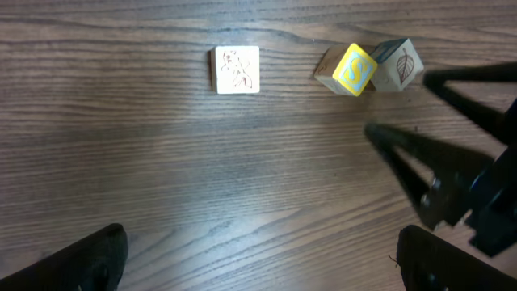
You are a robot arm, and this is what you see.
**Determine whether the red leaf drawing at pixel (406, 63) is within 15 cm of the end-effector fingertips. Yes or no?**
no

**Which way to the dark line drawing at pixel (236, 63) from the tool tip, left or right?**
left

**Looking at this wrist-camera photo, should the end effector go up or down to be pointed right at the dark line drawing at pixel (236, 63)?**
up

**How far must the end effector move forward until its tips are level with the dark line drawing at pixel (236, 63)?**
~10.8 cm

